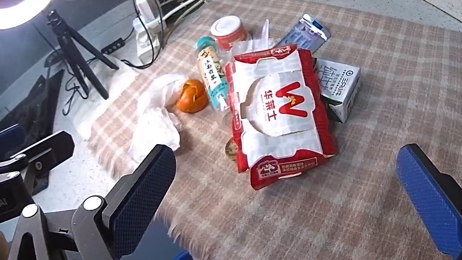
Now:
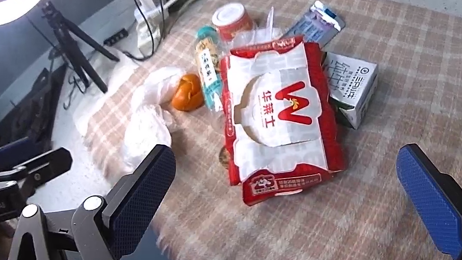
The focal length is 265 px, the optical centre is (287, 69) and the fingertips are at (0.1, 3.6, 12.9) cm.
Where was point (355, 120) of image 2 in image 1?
[343, 115]
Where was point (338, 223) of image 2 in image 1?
[333, 200]
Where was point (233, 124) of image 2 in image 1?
[240, 119]
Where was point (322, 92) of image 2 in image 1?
[315, 91]
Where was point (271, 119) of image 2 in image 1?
[273, 114]
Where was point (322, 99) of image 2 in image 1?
[315, 96]
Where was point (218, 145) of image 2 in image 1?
[222, 141]
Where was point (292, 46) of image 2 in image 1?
[288, 52]
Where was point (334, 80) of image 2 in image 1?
[323, 81]
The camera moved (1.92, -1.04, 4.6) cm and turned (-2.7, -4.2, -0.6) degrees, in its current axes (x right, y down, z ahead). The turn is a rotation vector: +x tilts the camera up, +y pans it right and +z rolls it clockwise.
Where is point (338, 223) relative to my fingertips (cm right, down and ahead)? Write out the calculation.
Same point in image 1: (333, 200)
Lens distortion: too large to triangulate
Depth: about 19.7 cm
Right of the camera: about 4.4 cm
Down from the camera: about 13.2 cm
From the fingertips = (right, down, depth) - fingertips = (4.4, 13.2, 19.7) - (0.1, 3.6, 12.9) = (4.3, 9.6, 6.8) cm
Is that point where the fingertips would close? no
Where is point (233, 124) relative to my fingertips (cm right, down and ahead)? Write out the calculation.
Same point in image 1: (240, 119)
Lens distortion: small
Corrected for the turn = (240, 119) rotated by (2.7, 4.2, 0.6) degrees = (260, 105)
Shift in x = 260 - 233 = 27 px
Pixels from centre = 260 - 287 = -27 px
Depth = (focal length * move right - pixels from centre * move ahead) / shift = (265 * 1.92 - (-27) * 4.6) / 27 = (508.8 - (-124.2)) / 27 = 633 / 27 = 23.4 cm
Right of the camera: about -4.9 cm
Down from the camera: about 5.0 cm
From the fingertips = (right, down, depth) - fingertips = (-4.9, 5.0, 23.4) - (0.1, 3.6, 12.9) = (-5.0, 1.4, 10.5) cm
Is that point where the fingertips would close? no
